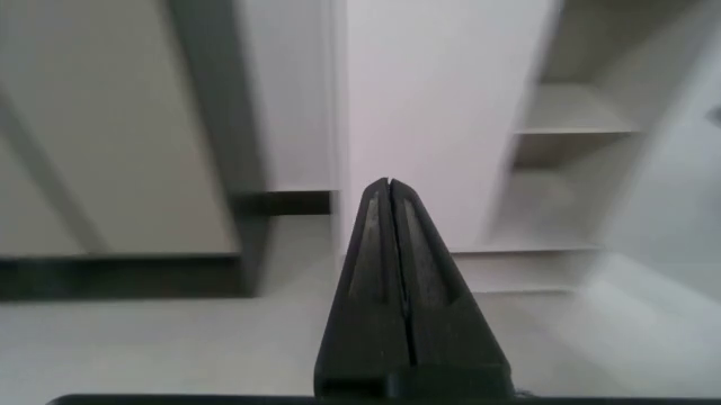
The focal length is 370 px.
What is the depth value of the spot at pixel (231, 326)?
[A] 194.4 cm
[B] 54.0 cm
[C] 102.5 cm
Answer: [B]
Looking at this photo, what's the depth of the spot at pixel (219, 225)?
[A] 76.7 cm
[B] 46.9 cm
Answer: [B]
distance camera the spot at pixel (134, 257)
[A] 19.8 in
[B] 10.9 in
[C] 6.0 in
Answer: [A]
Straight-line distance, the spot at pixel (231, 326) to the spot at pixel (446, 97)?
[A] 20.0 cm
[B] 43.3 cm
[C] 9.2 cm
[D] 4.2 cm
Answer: [B]
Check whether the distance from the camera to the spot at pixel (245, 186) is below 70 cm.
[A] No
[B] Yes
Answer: [B]
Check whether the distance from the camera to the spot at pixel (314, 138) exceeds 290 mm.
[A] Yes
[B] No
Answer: [A]
